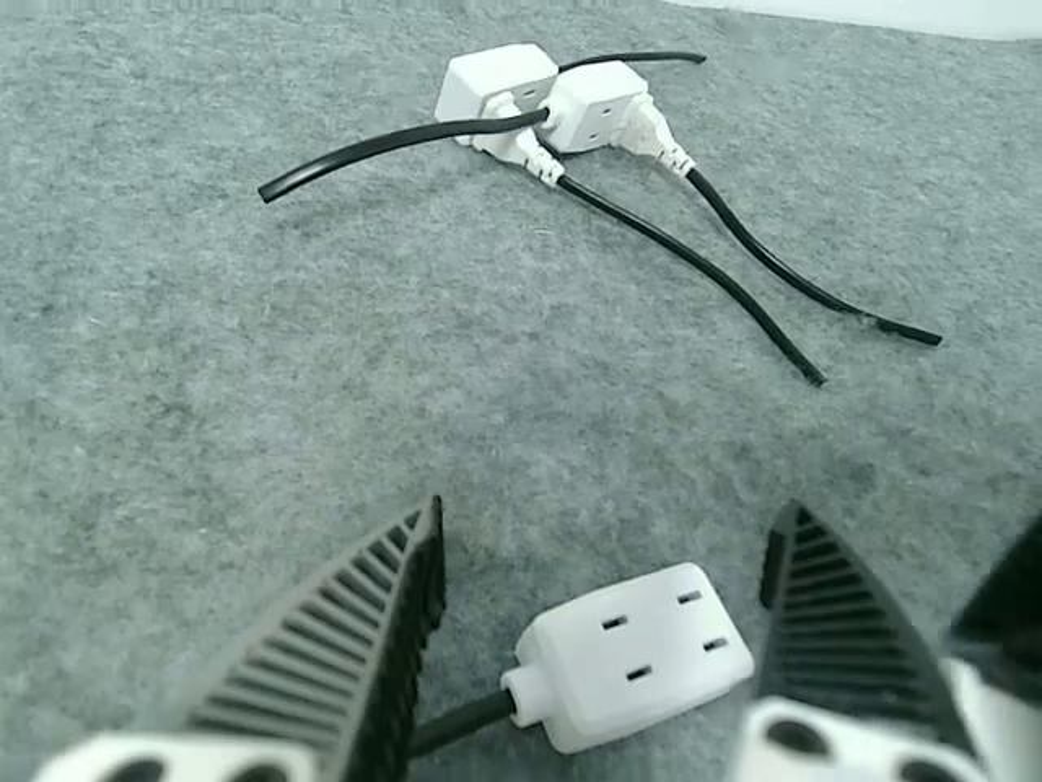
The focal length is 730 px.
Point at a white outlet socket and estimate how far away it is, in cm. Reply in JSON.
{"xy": [635, 657], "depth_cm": 16.6}
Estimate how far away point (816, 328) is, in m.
0.291
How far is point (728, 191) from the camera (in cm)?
33.7
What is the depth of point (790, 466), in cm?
24.0
